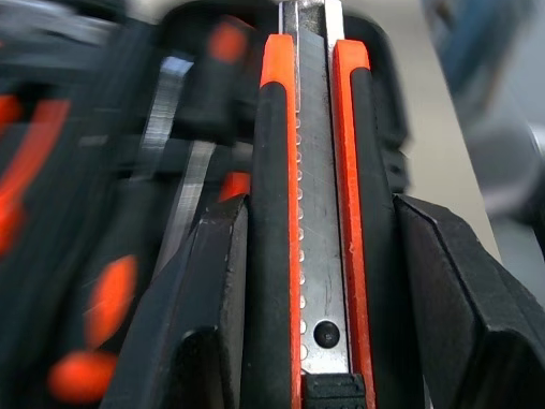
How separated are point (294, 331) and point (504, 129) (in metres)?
0.39

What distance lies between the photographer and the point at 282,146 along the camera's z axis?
0.10 m

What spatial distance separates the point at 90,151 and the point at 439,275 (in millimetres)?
145

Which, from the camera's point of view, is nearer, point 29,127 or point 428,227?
point 428,227

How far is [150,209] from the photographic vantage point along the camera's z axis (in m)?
0.17

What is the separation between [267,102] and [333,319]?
5.6cm

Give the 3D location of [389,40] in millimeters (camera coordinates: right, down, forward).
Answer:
(73, -102, 256)

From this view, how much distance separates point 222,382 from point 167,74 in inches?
6.83

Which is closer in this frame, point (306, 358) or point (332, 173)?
point (306, 358)

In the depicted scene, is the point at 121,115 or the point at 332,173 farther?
the point at 121,115

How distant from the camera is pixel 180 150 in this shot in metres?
0.18

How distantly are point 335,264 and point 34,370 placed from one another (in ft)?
0.34

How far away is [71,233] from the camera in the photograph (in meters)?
0.15

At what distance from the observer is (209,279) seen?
0.211 ft

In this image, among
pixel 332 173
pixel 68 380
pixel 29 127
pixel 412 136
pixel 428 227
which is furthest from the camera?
pixel 412 136

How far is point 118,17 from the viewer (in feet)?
0.71

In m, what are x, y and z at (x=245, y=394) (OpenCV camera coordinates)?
(-0.004, 0.031, 0.070)

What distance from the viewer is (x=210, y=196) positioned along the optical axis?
0.18 metres

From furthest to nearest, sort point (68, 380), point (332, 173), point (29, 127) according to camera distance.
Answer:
point (29, 127) > point (68, 380) > point (332, 173)

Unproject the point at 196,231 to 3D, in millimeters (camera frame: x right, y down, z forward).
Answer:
(-13, 5, 75)

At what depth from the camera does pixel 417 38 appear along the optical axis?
0.26m

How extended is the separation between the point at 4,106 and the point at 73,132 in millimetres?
35

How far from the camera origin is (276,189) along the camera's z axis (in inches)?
3.66
